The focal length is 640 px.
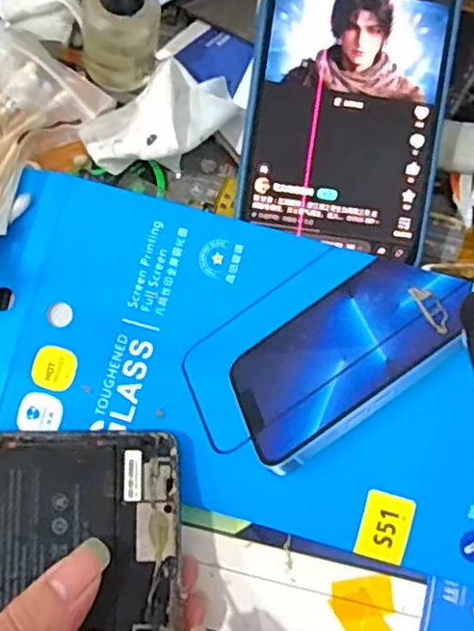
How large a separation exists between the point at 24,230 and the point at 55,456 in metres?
0.09

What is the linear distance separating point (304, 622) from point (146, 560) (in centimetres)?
6.8

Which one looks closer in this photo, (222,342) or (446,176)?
(222,342)

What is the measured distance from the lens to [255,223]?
10.61 inches

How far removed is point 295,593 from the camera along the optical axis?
25.1cm

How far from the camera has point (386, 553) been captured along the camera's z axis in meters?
0.25

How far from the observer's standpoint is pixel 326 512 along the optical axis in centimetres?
25.1

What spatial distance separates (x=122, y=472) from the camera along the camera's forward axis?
23.8 cm

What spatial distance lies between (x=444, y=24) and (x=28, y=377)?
8.79 inches

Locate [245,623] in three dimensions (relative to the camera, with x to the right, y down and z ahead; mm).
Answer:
(3, 119, 249)

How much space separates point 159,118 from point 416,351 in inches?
5.49

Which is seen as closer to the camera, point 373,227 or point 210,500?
point 210,500

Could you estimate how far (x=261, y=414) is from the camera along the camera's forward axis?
10.04 inches

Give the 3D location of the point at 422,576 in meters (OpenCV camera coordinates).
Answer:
(0.071, 0.101, 0.254)

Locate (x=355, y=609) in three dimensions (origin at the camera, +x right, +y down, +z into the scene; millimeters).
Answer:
(45, 113, 251)

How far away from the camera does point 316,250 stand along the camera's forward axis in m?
0.27

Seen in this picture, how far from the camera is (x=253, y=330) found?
0.26 m

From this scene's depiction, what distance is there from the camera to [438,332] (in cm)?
26.1

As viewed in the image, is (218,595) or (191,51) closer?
(218,595)

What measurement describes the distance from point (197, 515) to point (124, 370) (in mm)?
64

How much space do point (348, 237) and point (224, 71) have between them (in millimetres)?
92
